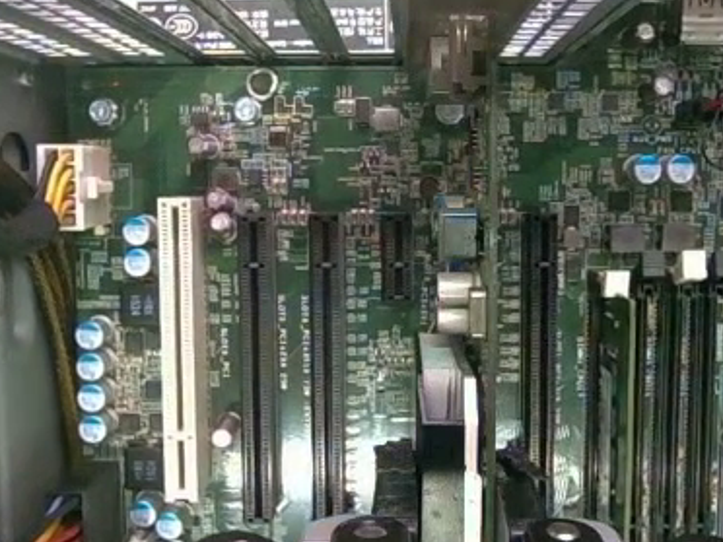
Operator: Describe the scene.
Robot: The inside of a computer case is seen, with a green circuit board covered in small components, capacitors and long expansion slots. A card stands upright in one of the slots, and more slots or memory modules are at the right. Bundled cables run along the left side, and two dark rounded gripper tips show at the bottom edge.
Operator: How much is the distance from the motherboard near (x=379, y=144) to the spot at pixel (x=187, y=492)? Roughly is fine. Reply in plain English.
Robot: The 3D distance between the motherboard near (x=379, y=144) and the spot at pixel (x=187, y=492) comes to 11 centimetres.
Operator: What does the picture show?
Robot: It shows a close view of a green motherboard with expansion slots and an upright card inside a computer case.
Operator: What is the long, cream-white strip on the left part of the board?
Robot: It is a PCI expansion slot.
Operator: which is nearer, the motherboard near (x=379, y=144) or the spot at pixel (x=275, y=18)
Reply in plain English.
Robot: In this photo, of the motherboard near (x=379, y=144) and the spot at pixel (x=275, y=18), the one closer to the camera is the spot at pixel (x=275, y=18).
